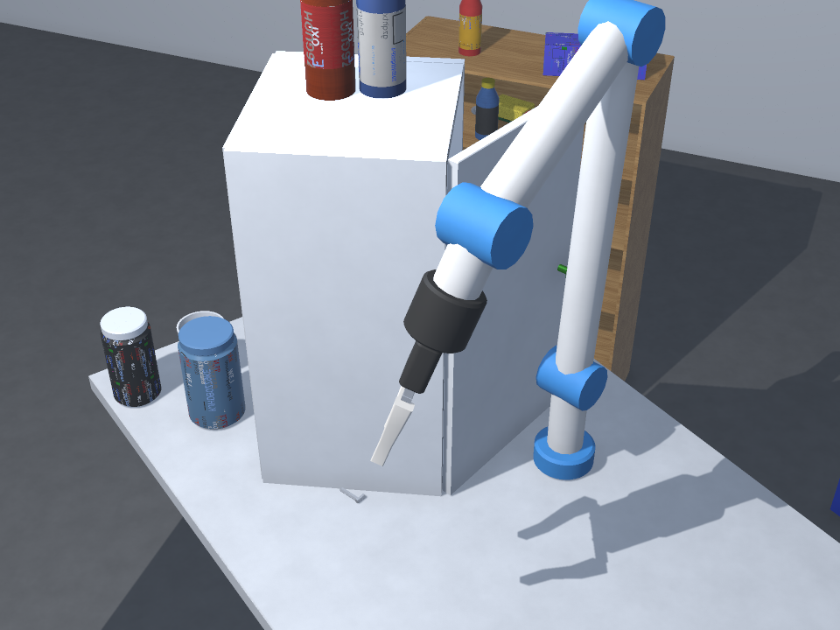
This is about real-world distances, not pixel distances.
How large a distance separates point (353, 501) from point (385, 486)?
0.05 metres

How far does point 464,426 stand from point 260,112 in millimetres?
479

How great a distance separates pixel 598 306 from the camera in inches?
54.18

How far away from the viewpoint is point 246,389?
1.67m

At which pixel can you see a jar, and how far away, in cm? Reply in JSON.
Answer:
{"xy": [211, 372], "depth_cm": 153.4}

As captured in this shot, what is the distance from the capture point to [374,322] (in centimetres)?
133.2

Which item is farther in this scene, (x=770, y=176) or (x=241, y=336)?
(x=770, y=176)

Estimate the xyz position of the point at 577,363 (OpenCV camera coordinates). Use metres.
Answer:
(0.202, 0.062, 1.418)

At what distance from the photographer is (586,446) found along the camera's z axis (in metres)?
1.52

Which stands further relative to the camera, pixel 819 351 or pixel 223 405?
pixel 819 351

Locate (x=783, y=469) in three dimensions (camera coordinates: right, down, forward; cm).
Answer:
(88.6, 37.6, 269.4)

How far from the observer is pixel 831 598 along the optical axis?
1.35m

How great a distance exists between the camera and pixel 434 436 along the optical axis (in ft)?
4.69

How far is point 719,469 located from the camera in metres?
1.54

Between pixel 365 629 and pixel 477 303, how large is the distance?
47.0 cm

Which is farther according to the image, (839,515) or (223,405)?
(839,515)

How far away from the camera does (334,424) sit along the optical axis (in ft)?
4.72

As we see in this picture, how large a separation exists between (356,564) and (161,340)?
1844 millimetres
